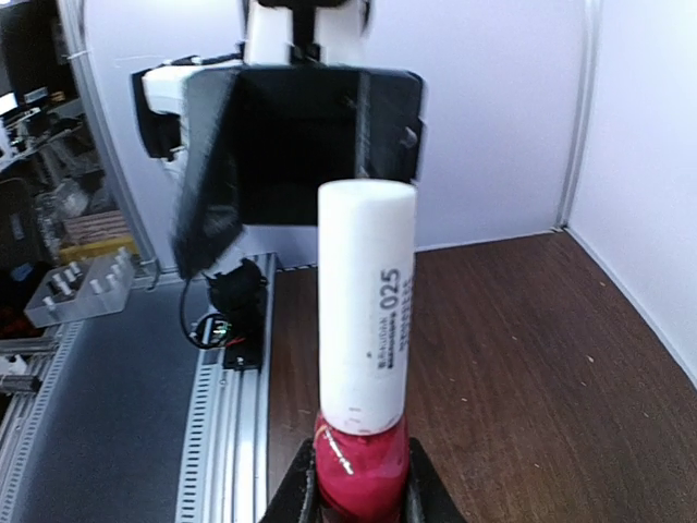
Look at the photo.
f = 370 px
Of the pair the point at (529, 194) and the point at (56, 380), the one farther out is the point at (529, 194).
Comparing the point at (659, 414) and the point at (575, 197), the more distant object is the point at (575, 197).
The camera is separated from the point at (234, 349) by 60cm.
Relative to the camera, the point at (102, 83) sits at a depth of 53cm.
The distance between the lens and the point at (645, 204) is 56cm.
